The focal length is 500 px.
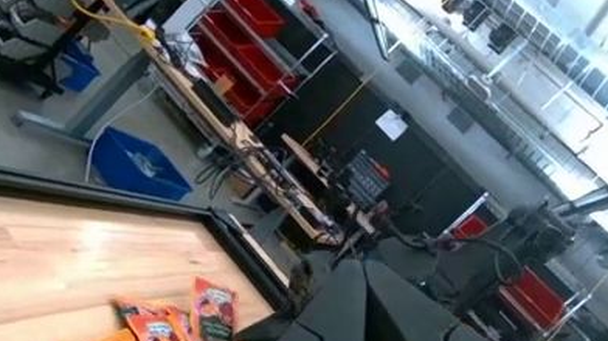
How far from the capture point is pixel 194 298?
1.895 ft

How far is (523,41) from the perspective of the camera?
4446 millimetres

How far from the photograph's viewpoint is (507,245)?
25.69 inches

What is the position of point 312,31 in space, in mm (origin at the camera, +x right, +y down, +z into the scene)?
(95, -1438, 5313)

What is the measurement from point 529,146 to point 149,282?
4.628 m

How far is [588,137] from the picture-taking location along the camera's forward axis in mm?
4183

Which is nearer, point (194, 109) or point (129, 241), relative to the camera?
point (129, 241)

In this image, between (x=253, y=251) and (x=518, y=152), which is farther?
(x=518, y=152)

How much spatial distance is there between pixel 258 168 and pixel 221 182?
85.38 inches

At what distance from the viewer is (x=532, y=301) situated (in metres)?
4.363

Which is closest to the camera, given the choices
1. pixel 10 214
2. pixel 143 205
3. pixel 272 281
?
pixel 10 214

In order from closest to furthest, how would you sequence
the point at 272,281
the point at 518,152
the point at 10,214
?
1. the point at 10,214
2. the point at 272,281
3. the point at 518,152

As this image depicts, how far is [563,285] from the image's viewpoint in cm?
440.8

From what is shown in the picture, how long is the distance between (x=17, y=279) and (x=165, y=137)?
3.848 metres

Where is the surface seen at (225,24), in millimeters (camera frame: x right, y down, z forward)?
(-817, -1535, 5396)

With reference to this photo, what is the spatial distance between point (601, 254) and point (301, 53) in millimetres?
3487

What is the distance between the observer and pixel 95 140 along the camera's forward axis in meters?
2.880

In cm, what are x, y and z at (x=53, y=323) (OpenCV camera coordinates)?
(-18.9, 11.5, 37.6)

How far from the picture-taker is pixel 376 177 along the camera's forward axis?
16.214 ft

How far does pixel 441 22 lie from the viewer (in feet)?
15.513

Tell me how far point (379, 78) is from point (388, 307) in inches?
207.18

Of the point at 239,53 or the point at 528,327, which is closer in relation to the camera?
the point at 528,327

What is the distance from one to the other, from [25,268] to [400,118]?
15.950 feet
